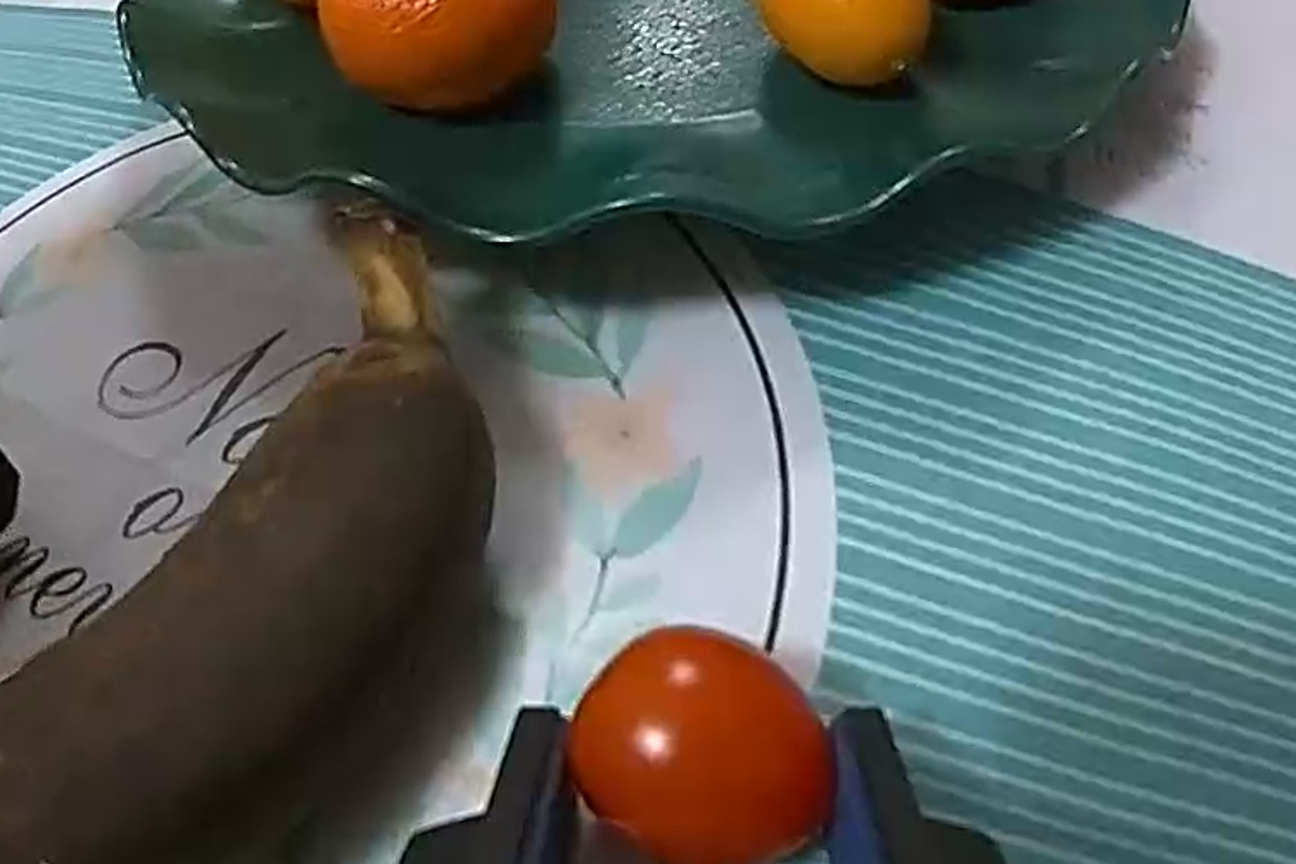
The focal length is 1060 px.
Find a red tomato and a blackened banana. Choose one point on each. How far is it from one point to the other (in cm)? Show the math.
Red tomato: at (704, 745), depth: about 10.8 cm
Blackened banana: at (142, 711), depth: about 10.0 cm
Difference in the image plane: about 6.0 cm
Depth difference = 10.8 - 10.0 = 0.8 cm
Distance = sqrt(difference in the image plane^2 + depth difference^2) = sqrt(6.0^2 + 0.8^2) = 6.1 cm
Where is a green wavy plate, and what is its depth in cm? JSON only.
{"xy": [522, 201], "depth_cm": 16.2}
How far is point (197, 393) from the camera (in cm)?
16.4
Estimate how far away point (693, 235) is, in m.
0.180
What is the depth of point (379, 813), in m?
0.126
